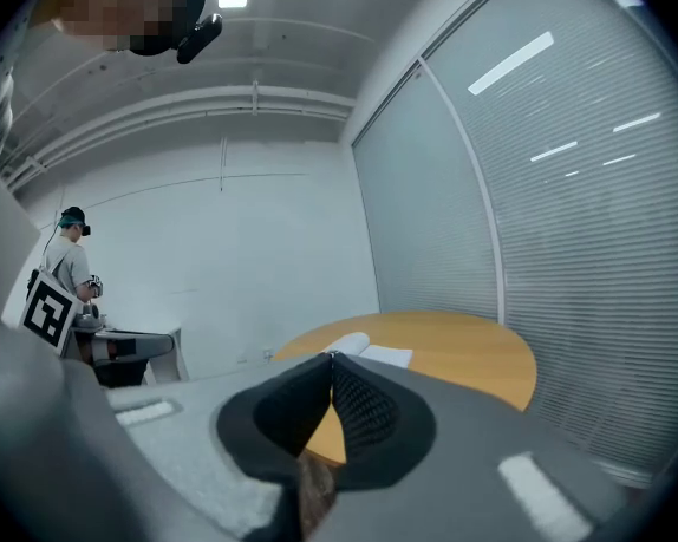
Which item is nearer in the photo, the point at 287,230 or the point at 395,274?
the point at 395,274

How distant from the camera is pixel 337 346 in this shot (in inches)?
24.92

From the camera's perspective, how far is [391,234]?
1.427 metres

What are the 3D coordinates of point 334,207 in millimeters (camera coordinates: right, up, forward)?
(-44, 708, 1905)

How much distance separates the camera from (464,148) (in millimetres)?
725

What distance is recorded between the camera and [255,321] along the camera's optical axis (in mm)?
1550

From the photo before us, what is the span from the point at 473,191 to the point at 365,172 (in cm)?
111.9

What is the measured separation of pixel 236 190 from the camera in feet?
5.106

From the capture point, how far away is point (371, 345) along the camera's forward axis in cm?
69.0

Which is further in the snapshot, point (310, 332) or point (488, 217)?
point (310, 332)

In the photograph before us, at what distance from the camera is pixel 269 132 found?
1.721m

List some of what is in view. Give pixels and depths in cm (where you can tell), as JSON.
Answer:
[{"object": "book", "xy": [362, 348], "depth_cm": 64.3}, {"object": "person", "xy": [70, 266]}]

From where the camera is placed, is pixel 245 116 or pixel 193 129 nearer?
pixel 193 129

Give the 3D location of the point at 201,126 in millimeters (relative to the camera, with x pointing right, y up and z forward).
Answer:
(-1610, 1696, 1405)

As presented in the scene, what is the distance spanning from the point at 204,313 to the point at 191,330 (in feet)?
0.703

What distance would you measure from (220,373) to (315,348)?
138.7 centimetres

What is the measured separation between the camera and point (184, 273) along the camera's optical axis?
1.341 meters

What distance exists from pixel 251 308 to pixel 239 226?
80.2 cm
